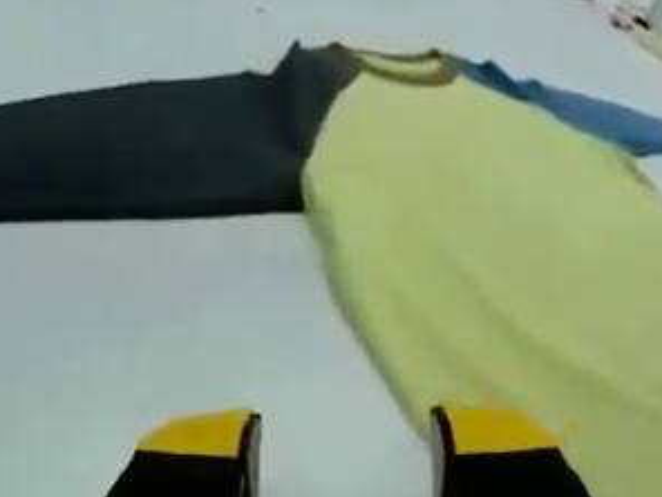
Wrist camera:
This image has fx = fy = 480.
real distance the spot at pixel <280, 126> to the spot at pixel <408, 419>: 20 centimeters
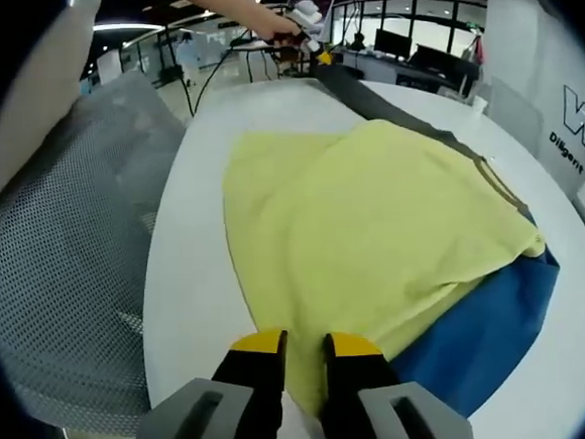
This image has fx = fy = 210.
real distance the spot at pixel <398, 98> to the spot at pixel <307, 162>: 45 centimeters
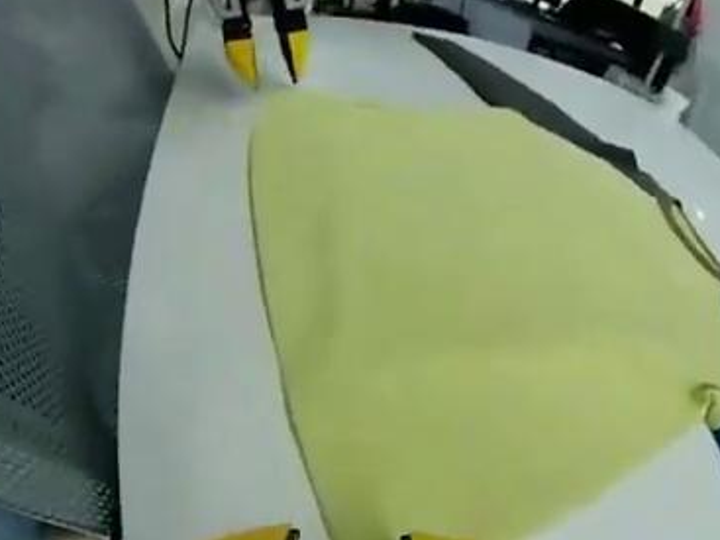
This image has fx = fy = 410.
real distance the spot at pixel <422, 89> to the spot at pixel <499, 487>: 39 centimeters
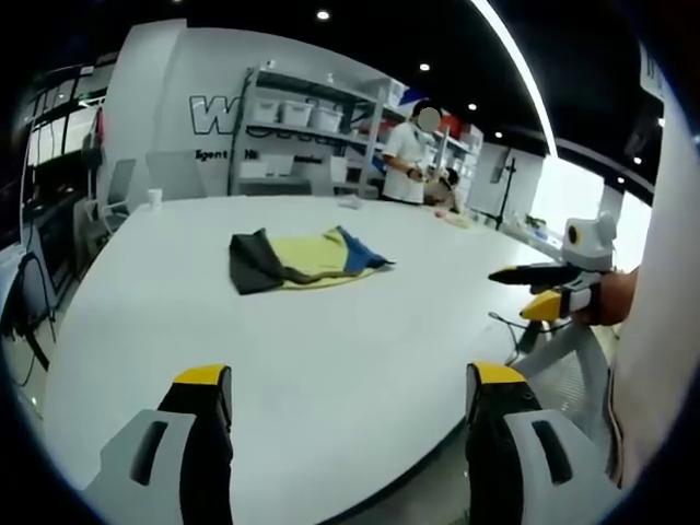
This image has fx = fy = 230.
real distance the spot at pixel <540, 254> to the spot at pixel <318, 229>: 168 centimeters
